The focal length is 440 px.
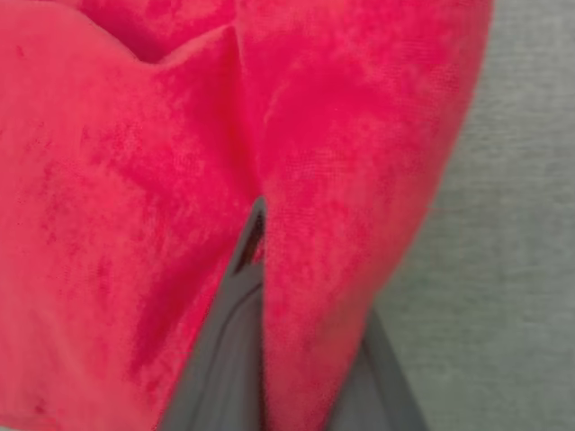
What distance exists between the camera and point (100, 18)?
0.156m

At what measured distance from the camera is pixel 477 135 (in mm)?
135

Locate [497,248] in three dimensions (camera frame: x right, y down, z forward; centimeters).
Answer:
(6.3, 1.0, 13.4)

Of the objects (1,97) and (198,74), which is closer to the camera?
(198,74)

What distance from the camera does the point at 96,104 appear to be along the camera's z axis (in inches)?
5.40

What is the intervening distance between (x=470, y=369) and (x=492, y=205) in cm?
5.0

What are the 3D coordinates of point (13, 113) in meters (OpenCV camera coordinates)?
(-0.095, -0.035, 0.147)

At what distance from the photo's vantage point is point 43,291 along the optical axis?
0.142m

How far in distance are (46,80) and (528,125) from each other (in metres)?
0.157

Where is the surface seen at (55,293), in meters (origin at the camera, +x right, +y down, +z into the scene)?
(-0.074, 0.025, 0.140)

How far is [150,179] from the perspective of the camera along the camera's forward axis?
0.435 ft

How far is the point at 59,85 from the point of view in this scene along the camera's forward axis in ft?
0.463

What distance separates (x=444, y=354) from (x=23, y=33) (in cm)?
17.3

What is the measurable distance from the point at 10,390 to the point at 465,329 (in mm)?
160

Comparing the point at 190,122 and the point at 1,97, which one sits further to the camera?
the point at 1,97

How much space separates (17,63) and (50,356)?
0.331ft

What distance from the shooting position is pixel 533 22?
5.27 inches

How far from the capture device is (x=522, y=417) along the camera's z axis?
5.21 inches

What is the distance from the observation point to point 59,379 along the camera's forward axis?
0.149m
